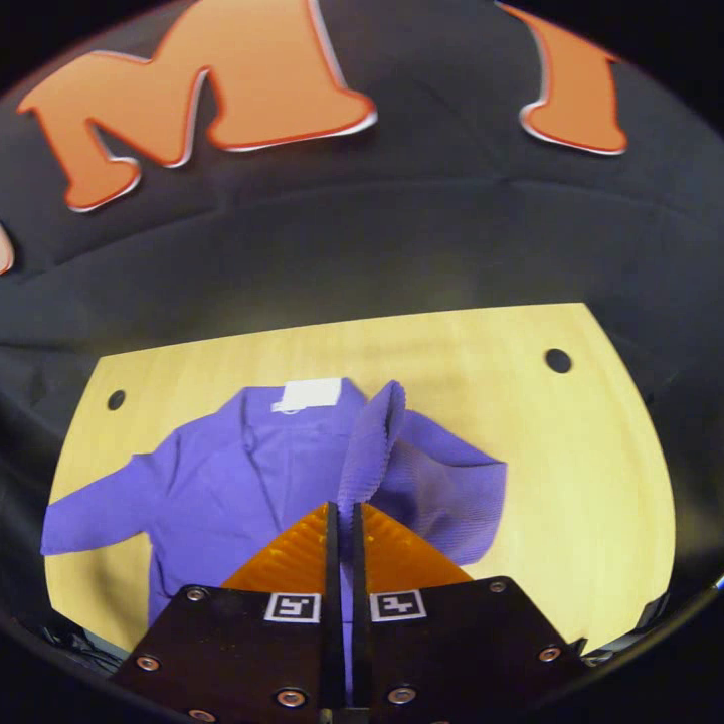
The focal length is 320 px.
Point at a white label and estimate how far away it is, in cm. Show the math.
Location: (308, 392)
Edges: (280, 399), (341, 388)
Span in pixels = √((341 - 280)² + (399 - 388)²) = 62 px
True span ≈ 10.0 cm
Distance from the camera = focal length × true span / span in pixels = 320 × 10.0 / 62 = 51.6 cm
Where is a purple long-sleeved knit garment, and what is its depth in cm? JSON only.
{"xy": [250, 483], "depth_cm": 42.0}
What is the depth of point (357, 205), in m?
0.327
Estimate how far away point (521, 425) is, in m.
0.410
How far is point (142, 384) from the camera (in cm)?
59.7
